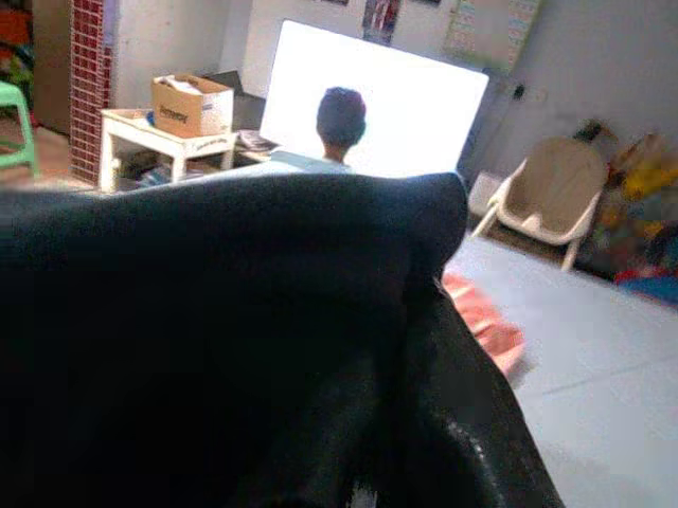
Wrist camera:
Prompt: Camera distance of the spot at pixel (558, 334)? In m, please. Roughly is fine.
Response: 0.43

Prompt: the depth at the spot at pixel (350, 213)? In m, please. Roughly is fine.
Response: 0.07

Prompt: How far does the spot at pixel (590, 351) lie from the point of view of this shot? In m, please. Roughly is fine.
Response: 0.42

